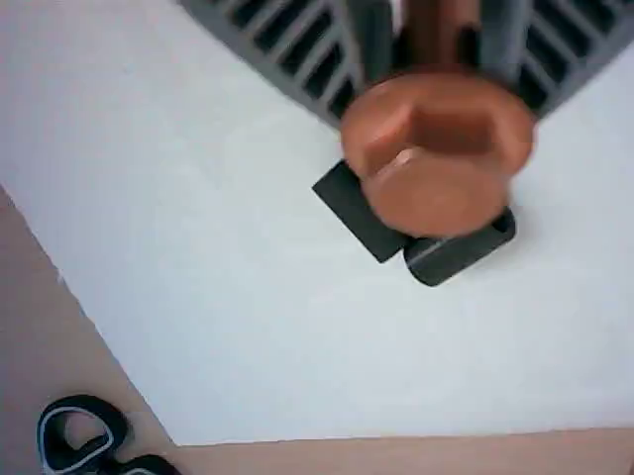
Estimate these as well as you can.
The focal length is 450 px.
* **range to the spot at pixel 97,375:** 217 millimeters
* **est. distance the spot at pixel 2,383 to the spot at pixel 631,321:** 259 millimeters
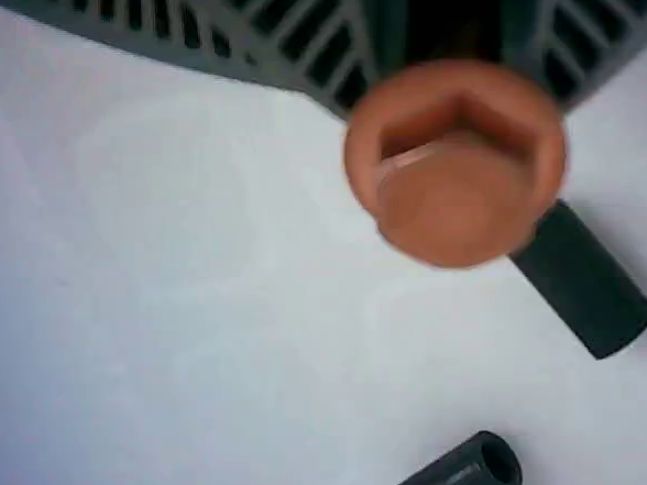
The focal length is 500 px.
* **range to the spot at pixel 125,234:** 231 millimeters
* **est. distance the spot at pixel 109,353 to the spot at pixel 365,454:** 119 millimeters
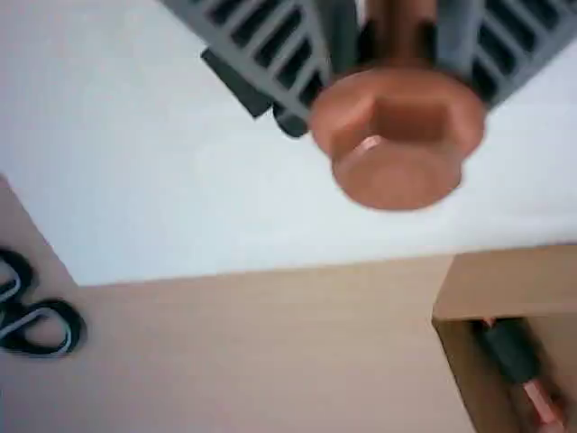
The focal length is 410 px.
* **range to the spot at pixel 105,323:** 241 millimeters
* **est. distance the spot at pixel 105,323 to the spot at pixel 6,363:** 74 millimeters
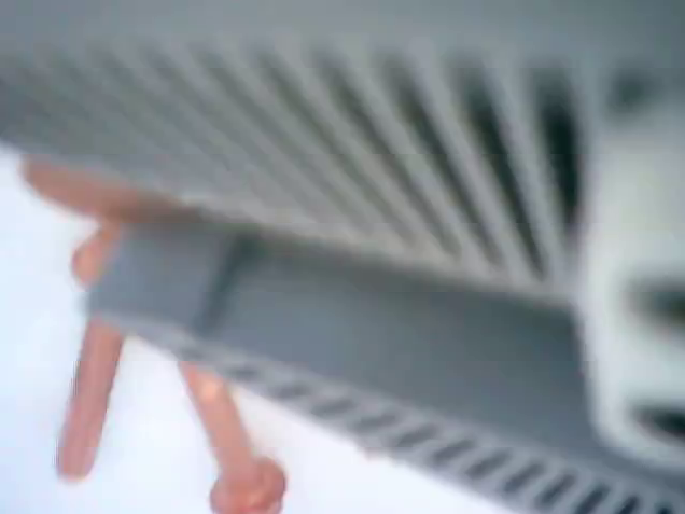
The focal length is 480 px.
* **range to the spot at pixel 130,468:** 203 millimeters
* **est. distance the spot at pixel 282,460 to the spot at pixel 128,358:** 95 millimeters
